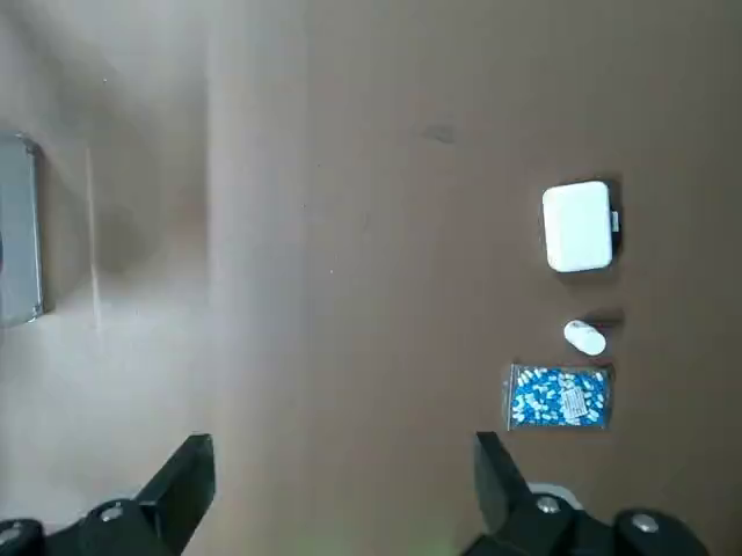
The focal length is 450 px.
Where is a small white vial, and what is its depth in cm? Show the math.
Pixel: (581, 335)
Edge pixels: (566, 323), (602, 351)
Span in pixels = √((602 - 566)² + (351 - 323)²) = 46 px
Physical span ≈ 5.7 cm
Depth = focal length · physical span / span in pixels = 450 · 5.7 / 46 = 55.8 cm
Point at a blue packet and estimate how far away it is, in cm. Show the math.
Pixel: (545, 396)
Edge pixels: (506, 396), (611, 396)
Span in pixels = 611 - 506 = 105 px
Physical span ≈ 14.5 cm
Depth = focal length · physical span / span in pixels = 450 · 14.5 / 105 = 62.1 cm
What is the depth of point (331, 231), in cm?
60.0
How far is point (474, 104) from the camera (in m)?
0.57
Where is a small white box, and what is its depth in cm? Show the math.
Pixel: (577, 219)
Edge pixels: (573, 183), (584, 270)
Span in pixels = √((584 - 573)² + (270 - 183)²) = 88 px
Physical span ≈ 11.0 cm
Depth = focal length · physical span / span in pixels = 450 · 11.0 / 88 = 56.2 cm
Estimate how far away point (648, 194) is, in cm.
57.9
